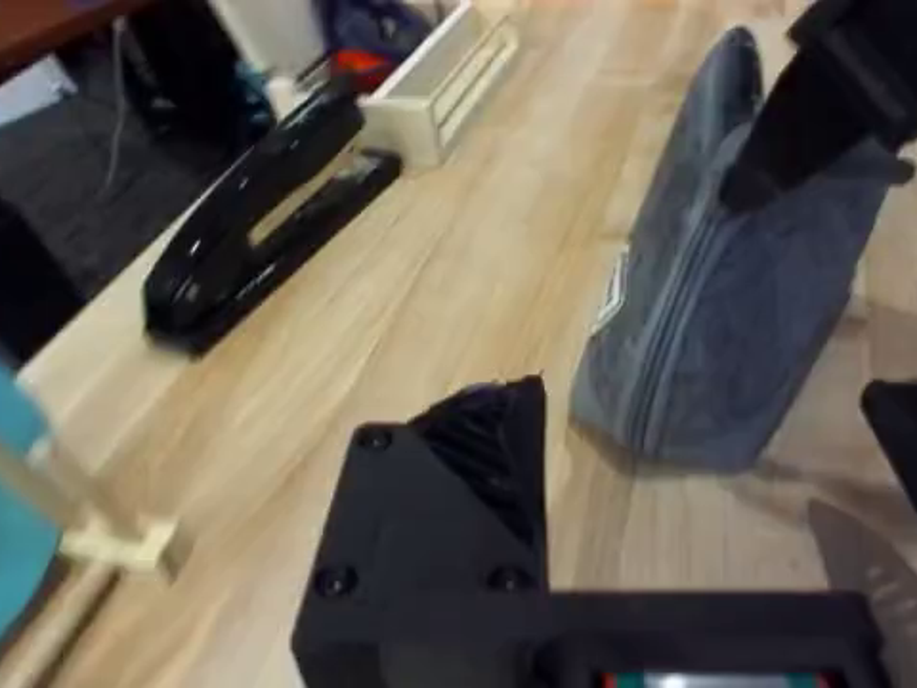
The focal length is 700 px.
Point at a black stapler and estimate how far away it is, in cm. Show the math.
Position in the image: (304, 180)
Edge pixels: (146, 325), (360, 130)
Size in pixels = √((360 - 146)² + (325 - 130)²) = 290 px
Real size ≈ 16.6 cm
Depth = focal length × real size / size in pixels = 700 × 16.6 / 290 = 40.1 cm
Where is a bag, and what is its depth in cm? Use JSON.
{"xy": [728, 295], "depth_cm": 24.2}
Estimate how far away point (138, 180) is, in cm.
209.5
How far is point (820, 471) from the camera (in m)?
0.270
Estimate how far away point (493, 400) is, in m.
0.176
